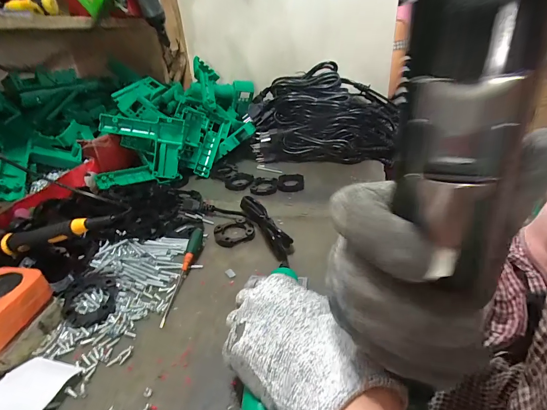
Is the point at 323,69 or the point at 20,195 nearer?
the point at 20,195

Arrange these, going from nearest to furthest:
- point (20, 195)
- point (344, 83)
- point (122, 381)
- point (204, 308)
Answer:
point (122, 381) < point (204, 308) < point (20, 195) < point (344, 83)

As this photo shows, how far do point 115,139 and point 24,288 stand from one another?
357 mm

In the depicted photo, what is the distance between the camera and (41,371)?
0.282 meters

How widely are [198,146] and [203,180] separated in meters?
0.073

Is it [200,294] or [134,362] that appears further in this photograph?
[200,294]

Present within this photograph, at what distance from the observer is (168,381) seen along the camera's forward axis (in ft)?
0.894

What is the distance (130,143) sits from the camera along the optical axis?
0.612m

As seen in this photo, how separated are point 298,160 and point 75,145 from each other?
42.8 centimetres

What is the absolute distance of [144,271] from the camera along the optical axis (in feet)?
1.285

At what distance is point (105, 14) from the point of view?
0.576 metres

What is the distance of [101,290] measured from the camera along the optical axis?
14.17 inches

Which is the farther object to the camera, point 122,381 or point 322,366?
point 122,381

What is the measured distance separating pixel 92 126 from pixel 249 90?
0.361 metres

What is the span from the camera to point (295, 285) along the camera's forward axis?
24.0 cm

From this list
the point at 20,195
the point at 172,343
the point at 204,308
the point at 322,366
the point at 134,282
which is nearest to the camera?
the point at 322,366

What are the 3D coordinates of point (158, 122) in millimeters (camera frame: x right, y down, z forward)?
(-221, -160, 596)

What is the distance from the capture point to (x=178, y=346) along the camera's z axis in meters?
0.303

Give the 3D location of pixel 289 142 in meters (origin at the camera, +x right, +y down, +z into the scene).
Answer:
(0.035, -0.137, 0.678)

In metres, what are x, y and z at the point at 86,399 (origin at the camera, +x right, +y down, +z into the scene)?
(-0.159, 0.166, 0.263)

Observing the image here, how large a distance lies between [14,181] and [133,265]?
22.1cm

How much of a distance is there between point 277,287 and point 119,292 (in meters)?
0.229

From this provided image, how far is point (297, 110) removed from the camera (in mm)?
669
